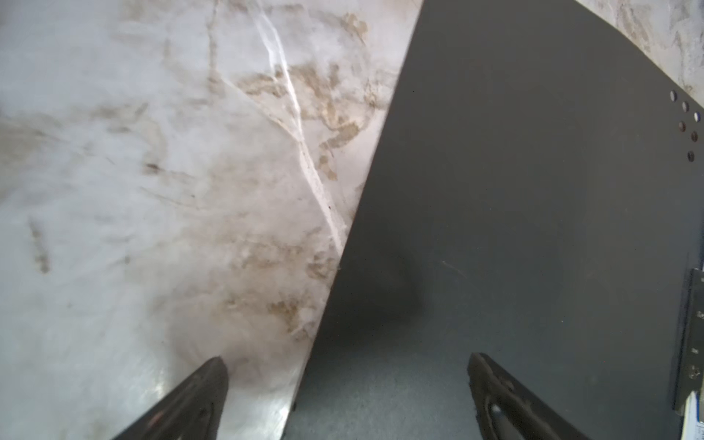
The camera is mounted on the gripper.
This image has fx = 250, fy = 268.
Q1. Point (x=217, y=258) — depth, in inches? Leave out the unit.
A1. 3.8

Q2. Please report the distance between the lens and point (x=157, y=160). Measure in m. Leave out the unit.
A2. 0.092

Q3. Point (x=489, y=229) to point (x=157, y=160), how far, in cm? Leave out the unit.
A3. 15.3

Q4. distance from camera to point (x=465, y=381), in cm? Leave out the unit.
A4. 12.2

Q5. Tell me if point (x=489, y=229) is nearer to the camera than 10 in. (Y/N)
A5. Y

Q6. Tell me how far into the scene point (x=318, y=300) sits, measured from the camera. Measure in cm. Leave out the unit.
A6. 10.5

